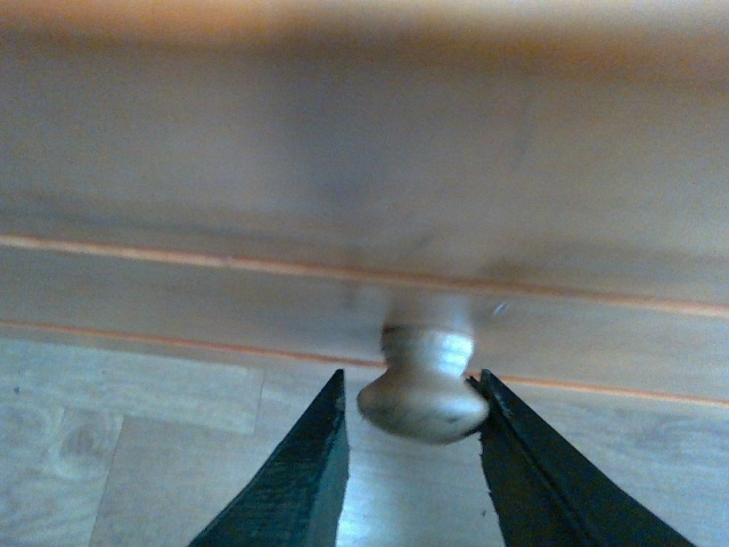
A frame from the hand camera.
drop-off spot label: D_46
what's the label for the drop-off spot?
D_46
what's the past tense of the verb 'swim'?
swam
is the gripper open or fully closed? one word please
open
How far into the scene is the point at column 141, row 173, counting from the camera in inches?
2.7 inches.
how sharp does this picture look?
kind of soft and blurry
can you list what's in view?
a round knob on a pale wooden front, two dark gripper fingers and a wood-look floor.
